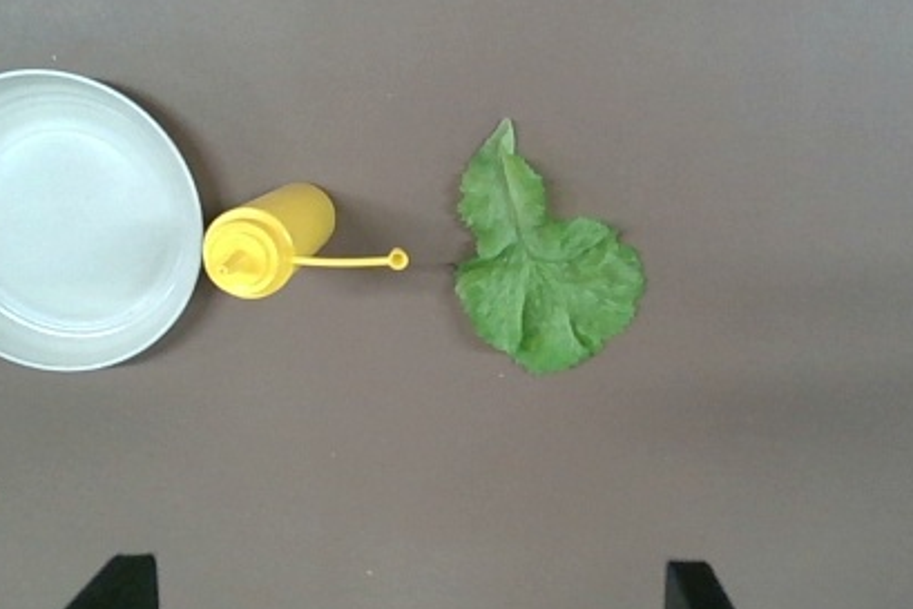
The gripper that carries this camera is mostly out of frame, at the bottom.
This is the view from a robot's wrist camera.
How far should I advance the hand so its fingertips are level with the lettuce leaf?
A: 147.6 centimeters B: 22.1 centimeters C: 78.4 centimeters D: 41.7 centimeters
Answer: D
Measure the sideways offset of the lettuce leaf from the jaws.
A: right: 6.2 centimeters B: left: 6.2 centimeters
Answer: A
